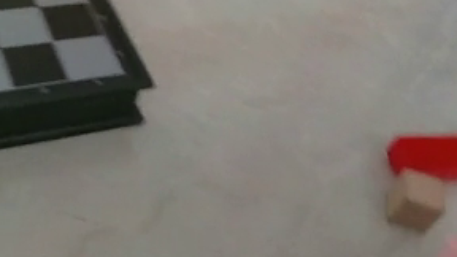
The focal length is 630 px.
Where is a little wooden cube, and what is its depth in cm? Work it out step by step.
Pixel: (416, 202)
Endpoints: (408, 229), (424, 174)
Span in the image = sqrt((424 - 408)**2 + (229 - 174)**2) = 57 px
Real span ~ 4.2 cm
Depth = focal length * real span / span in the image = 630 * 4.2 / 57 = 46.4 cm
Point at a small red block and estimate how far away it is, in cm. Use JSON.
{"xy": [433, 159], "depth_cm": 48.0}
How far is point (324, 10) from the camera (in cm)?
62.1
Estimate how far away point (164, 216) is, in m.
0.426
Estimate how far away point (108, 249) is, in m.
0.402
